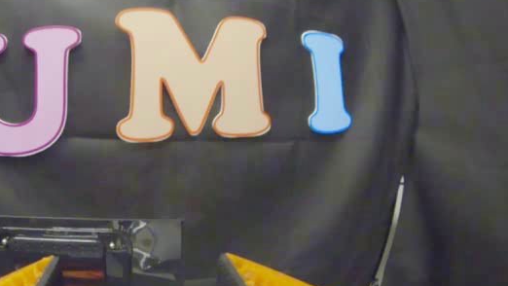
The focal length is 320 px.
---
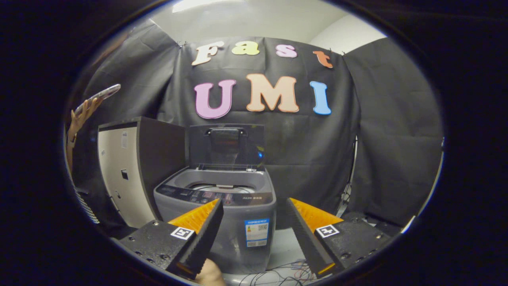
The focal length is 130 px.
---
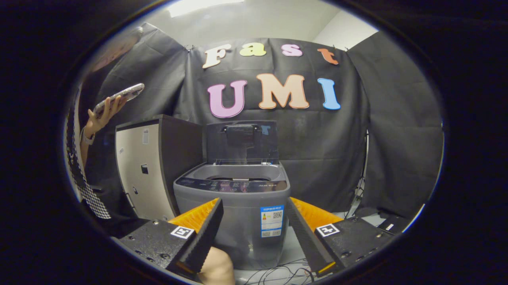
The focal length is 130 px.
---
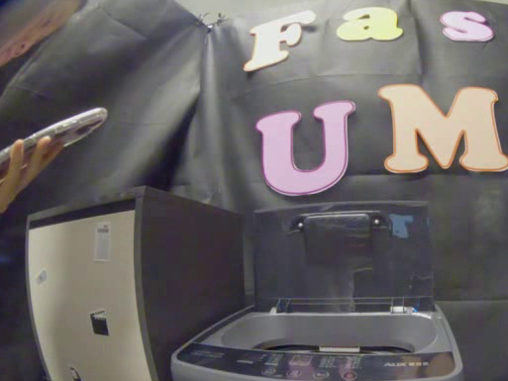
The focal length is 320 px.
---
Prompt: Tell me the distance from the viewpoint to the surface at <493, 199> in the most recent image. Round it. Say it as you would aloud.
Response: Sixty-five centimetres.

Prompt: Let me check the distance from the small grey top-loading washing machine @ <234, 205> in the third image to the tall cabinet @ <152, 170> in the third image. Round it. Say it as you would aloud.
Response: Twenty-nine centimetres.

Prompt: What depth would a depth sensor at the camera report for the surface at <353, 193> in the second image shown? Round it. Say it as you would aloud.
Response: Ninety-two centimetres.

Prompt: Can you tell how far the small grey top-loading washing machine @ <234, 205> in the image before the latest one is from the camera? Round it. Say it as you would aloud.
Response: Thirty-three centimetres.

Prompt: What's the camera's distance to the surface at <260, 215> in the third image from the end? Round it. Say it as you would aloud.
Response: Thirty-one centimetres.

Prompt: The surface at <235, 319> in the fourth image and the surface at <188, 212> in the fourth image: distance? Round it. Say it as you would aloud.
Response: Twenty-seven centimetres.

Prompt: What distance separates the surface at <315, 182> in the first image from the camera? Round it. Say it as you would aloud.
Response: Eighty centimetres.

